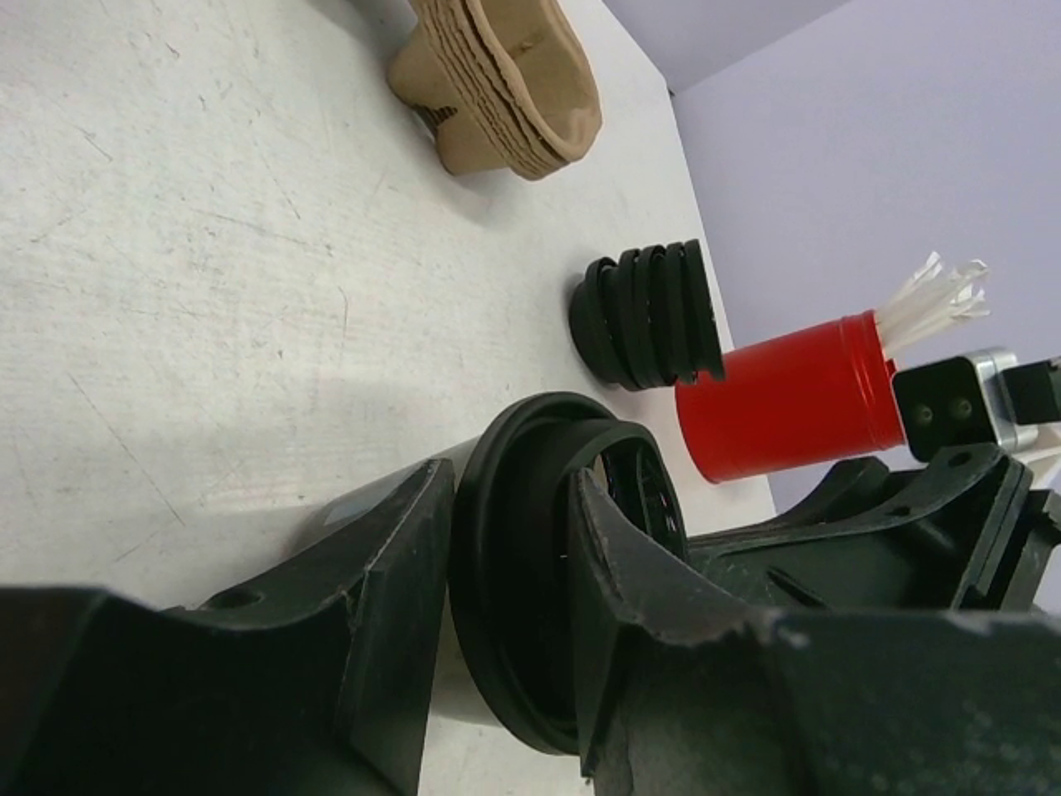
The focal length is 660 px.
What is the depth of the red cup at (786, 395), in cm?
51.0
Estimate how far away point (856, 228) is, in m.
0.725
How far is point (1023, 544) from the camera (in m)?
0.202
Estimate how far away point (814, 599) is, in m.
0.195
